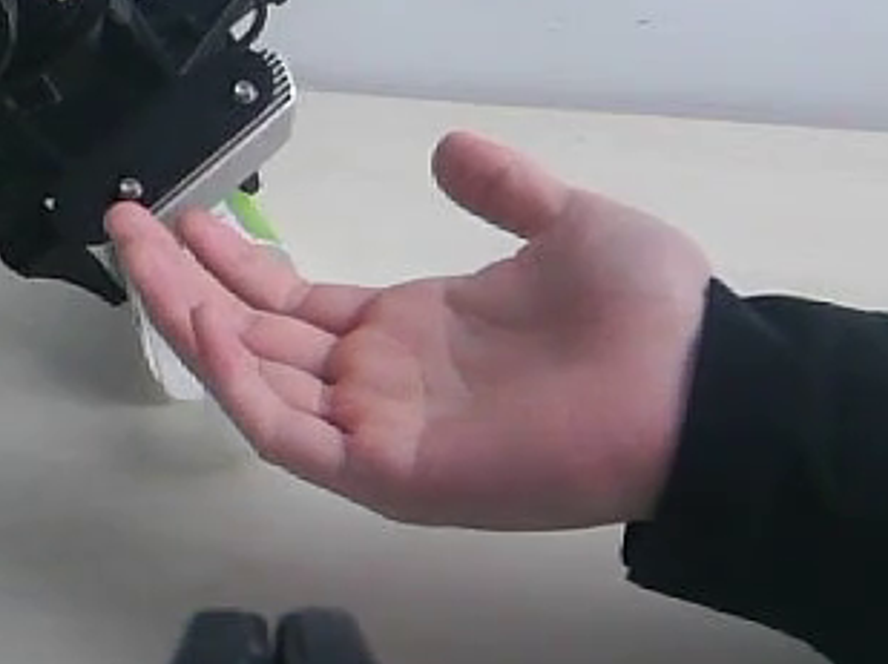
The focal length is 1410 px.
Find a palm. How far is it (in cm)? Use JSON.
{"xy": [507, 398], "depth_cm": 33.9}
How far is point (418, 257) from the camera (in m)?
0.626
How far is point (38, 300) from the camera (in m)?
0.624
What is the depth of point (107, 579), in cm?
47.6
